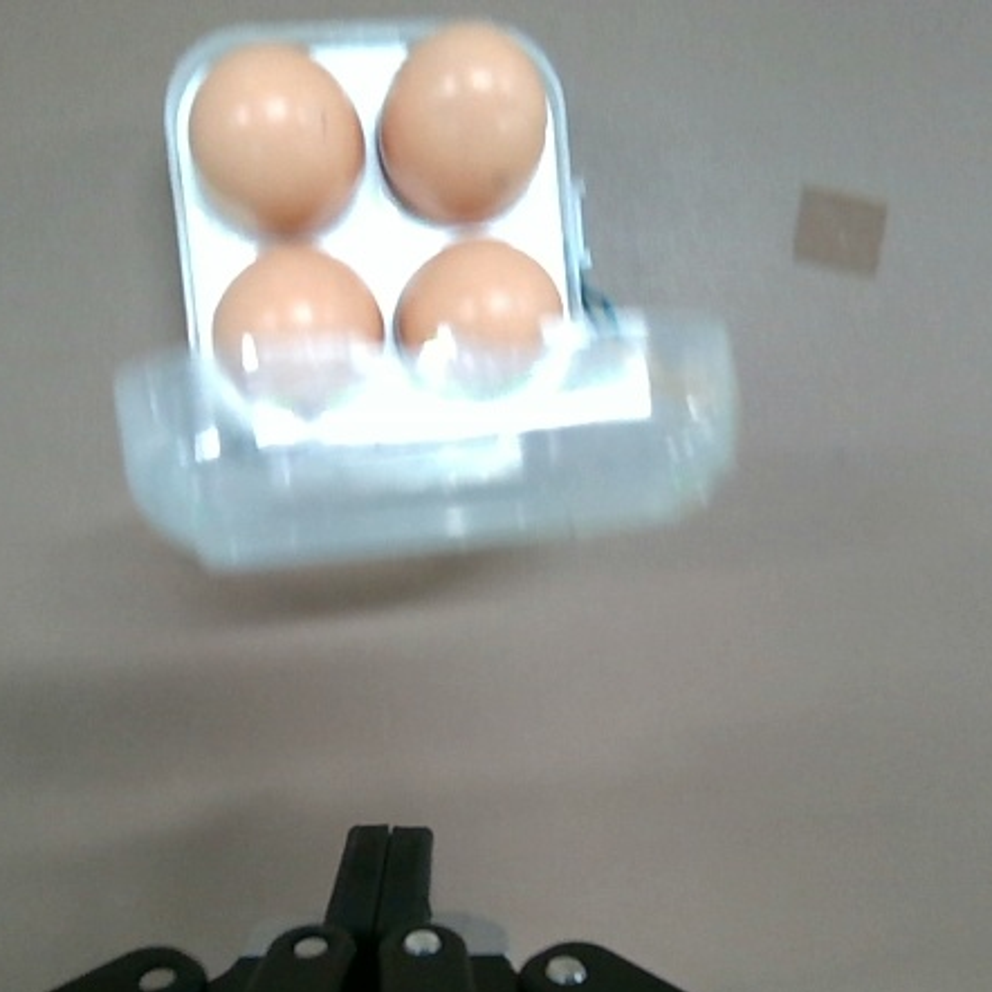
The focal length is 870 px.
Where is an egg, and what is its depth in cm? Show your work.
Location: (279, 133)
Edge pixels: (189, 141), (362, 141)
Size in the image = 362 - 189 = 173 px
Real size ~ 4.0 cm
Depth = focal length * real size / size in the image = 870 * 4.0 / 173 = 20.1 cm
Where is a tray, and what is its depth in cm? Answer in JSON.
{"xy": [189, 234], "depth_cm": 21.8}
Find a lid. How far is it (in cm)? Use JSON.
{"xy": [427, 470], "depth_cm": 21.2}
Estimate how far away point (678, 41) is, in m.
0.26
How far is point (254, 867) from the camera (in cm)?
26.2
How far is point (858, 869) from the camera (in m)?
0.29
